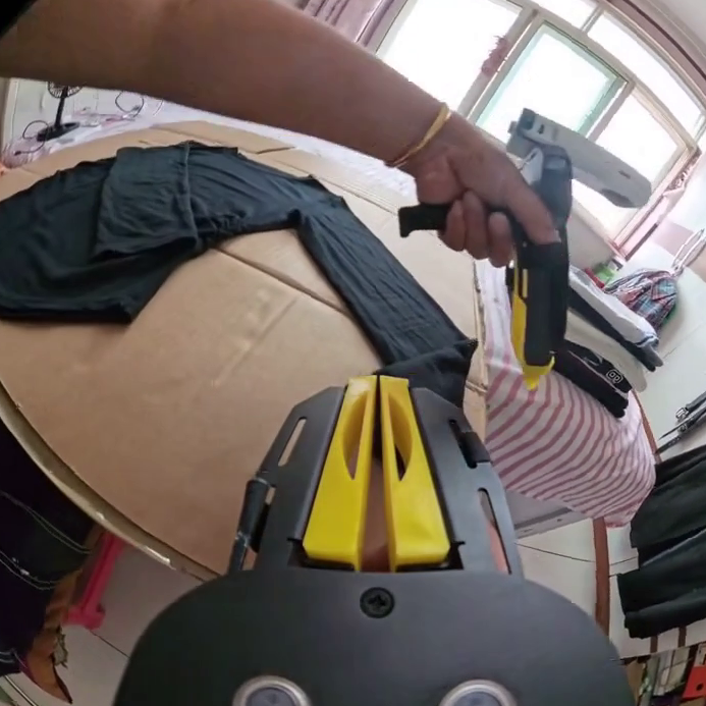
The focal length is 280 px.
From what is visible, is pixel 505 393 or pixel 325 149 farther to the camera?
pixel 325 149

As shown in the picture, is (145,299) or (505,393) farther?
(505,393)

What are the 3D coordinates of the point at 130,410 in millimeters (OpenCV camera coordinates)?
(-186, 42, 195)

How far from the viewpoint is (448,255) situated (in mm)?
765

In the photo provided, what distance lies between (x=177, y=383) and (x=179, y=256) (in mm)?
203

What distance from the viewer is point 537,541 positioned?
3.578 feet

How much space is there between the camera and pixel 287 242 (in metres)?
0.47

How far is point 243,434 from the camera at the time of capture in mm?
226

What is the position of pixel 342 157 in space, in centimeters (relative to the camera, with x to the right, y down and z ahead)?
(-7.3, -106.2, 136.7)

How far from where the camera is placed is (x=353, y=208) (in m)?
0.74

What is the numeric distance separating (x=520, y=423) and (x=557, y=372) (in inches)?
10.26

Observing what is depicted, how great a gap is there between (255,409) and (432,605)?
233 millimetres

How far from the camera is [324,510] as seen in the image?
64mm

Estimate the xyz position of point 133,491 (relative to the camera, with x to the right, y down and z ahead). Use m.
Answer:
(-0.162, 0.094, 0.157)

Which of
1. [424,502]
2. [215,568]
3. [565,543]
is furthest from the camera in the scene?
[565,543]

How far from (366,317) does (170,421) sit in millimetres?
270

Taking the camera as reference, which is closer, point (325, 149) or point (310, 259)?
point (310, 259)

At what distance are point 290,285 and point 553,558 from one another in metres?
1.80

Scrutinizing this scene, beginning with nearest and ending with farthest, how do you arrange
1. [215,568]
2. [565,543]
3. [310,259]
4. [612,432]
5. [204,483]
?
[215,568]
[204,483]
[310,259]
[612,432]
[565,543]

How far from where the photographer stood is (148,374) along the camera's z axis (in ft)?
0.73

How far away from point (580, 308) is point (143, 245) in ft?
2.81

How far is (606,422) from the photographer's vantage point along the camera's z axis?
553 millimetres

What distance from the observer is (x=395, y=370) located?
33.1cm
